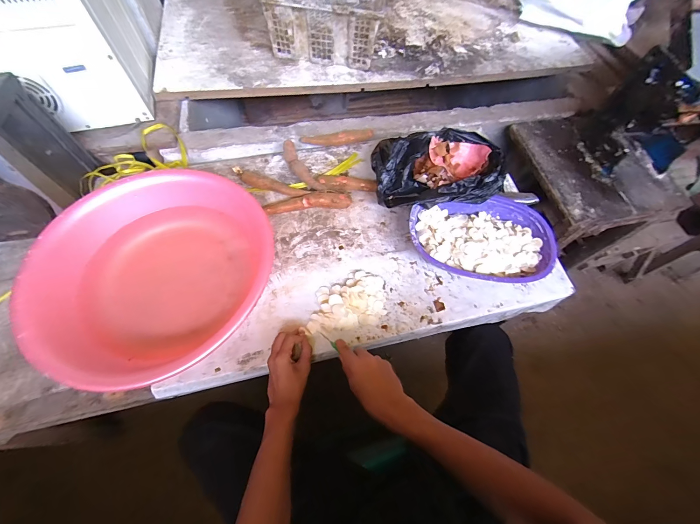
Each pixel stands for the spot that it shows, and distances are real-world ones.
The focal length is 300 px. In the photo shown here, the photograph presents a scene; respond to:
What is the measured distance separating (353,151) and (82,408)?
0.81 m

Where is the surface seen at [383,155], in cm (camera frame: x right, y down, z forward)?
(8.0, -25.5, 71.9)

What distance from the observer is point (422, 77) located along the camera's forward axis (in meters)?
0.94

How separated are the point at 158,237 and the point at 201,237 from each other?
88 mm

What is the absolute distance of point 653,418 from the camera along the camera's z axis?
1259 millimetres

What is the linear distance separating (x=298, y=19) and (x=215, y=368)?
91.7 centimetres

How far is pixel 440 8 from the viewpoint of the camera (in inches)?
45.15

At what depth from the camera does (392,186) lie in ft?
2.24

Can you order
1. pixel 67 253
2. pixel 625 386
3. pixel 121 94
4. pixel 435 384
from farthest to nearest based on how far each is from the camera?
pixel 625 386 → pixel 435 384 → pixel 121 94 → pixel 67 253

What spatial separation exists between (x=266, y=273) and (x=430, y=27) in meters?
1.11

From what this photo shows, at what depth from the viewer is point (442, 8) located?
114.8 centimetres

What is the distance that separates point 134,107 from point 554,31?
1434 mm

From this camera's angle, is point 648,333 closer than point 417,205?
No

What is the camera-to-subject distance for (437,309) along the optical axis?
0.63 meters

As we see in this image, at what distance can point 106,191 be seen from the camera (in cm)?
60.2

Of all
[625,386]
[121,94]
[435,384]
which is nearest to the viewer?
[121,94]

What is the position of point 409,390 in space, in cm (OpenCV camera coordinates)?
(22.5, 48.9, 113.2)

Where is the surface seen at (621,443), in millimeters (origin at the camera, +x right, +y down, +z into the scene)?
(1143, 763, 1257)

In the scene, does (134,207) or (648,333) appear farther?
(648,333)

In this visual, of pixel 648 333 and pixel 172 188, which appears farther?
pixel 648 333

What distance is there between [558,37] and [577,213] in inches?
31.72

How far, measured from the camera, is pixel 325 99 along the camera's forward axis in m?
1.65

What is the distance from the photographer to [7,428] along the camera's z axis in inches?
20.75
